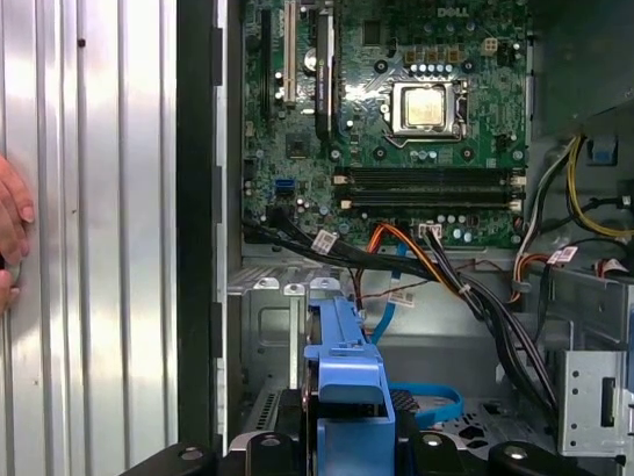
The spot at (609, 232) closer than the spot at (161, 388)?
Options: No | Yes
Yes
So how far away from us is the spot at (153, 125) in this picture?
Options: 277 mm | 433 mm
433 mm
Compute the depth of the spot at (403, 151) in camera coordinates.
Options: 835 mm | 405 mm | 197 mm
405 mm
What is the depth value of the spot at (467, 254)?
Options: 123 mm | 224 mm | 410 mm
410 mm
